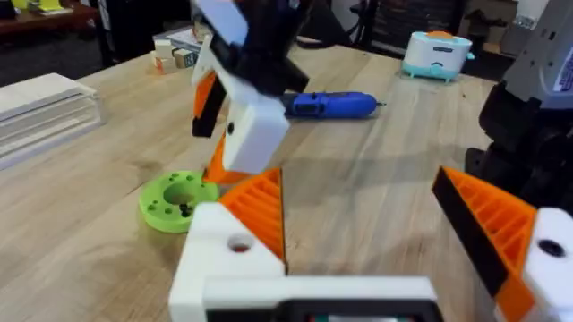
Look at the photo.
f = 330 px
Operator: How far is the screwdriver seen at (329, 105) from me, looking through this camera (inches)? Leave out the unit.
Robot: 22.0
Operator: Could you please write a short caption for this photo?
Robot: Orange and white robot gripper fingers reach over a table holding a green ring, a blue tool and other small items.
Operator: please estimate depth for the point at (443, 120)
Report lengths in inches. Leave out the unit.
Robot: 24.5
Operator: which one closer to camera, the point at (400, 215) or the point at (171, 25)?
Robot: point at (400, 215)
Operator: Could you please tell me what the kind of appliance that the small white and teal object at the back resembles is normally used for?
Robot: It resembles a toaster, which is normally used for toasting bread.
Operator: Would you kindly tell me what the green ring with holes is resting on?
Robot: On the wooden table.
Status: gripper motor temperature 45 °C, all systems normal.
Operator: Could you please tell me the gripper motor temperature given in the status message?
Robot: The gripper motor temperature is 45 °C.
